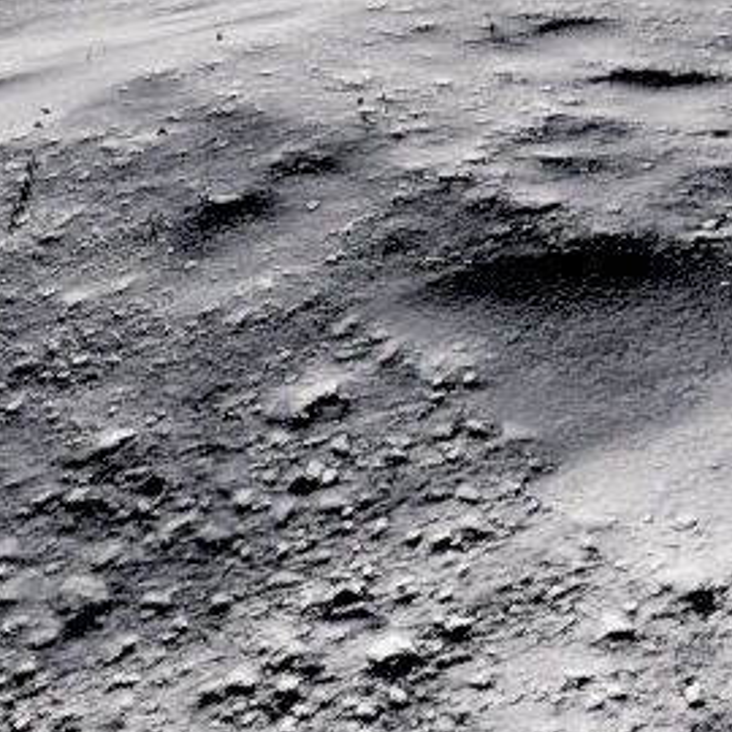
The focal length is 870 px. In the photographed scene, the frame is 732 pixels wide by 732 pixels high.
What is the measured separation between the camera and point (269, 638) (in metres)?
2.04

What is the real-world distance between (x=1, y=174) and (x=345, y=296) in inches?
74.8

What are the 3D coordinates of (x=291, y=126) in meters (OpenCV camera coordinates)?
(-0.32, -1.07, 3.76)

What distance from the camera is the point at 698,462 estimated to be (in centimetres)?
212

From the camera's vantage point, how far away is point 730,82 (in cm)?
405

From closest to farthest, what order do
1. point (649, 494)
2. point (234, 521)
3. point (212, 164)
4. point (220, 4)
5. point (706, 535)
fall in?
point (706, 535), point (649, 494), point (234, 521), point (212, 164), point (220, 4)

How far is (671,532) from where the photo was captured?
1.96 metres

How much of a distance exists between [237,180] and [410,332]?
1226 mm

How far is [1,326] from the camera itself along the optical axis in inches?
121

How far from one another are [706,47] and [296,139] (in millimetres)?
2539

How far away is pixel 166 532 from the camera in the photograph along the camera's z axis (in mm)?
2349

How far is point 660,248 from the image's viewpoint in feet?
9.08

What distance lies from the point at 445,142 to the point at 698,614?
2273mm

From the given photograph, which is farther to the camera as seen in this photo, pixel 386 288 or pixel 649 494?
pixel 386 288

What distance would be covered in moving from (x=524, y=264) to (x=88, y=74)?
305 cm

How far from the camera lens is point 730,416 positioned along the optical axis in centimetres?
222

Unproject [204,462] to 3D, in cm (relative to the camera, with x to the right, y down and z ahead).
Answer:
(-42, 24, 249)

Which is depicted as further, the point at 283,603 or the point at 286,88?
the point at 286,88

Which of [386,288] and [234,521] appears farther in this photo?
[386,288]

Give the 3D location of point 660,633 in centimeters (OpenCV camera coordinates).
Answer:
(58, 51, 176)

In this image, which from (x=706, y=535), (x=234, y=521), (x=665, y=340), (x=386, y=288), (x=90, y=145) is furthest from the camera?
(x=90, y=145)

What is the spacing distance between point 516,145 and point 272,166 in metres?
1.01

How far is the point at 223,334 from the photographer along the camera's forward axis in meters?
2.85
